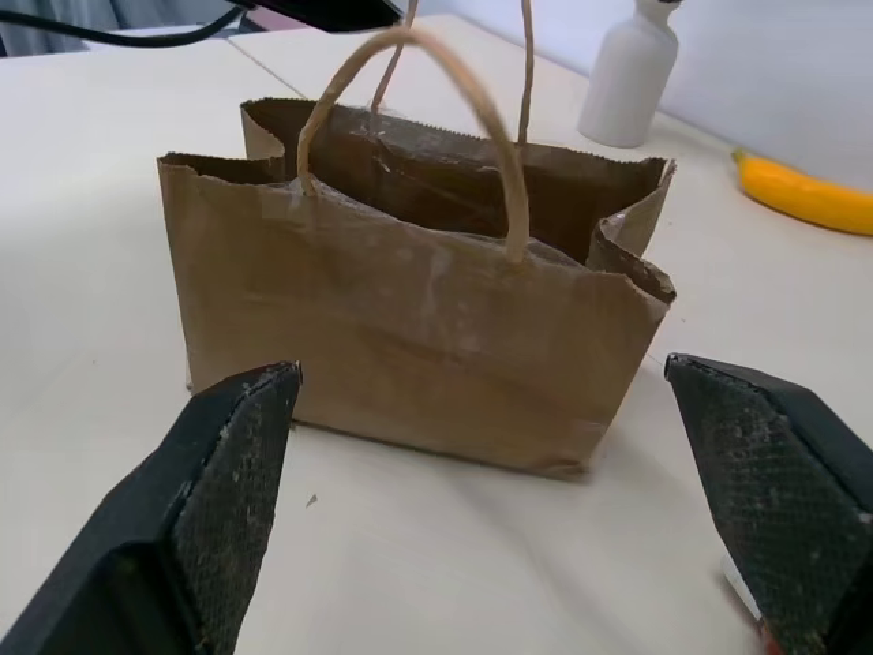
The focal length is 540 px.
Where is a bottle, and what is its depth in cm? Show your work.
Location: (637, 51)
Opposite edges: (597, 57), (666, 80)
Span in the image = sqrt((666 - 597)^2 + (80 - 57)^2) = 73 px
True span: about 8.0 cm
Distance = focal length * true span / span in the image = 540 * 8.0 / 73 = 59.2 cm
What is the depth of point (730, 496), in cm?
8.2
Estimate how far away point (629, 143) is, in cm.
59.2
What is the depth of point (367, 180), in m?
0.27
